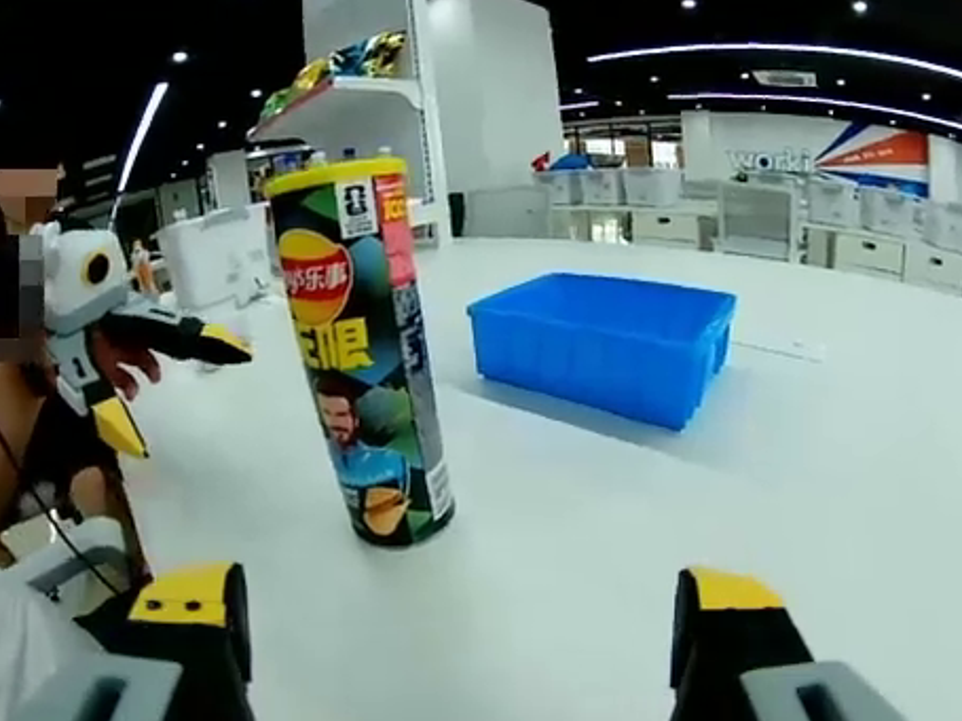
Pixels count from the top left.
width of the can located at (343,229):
6 cm
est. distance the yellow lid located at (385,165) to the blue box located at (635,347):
23 cm
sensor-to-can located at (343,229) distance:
18 cm
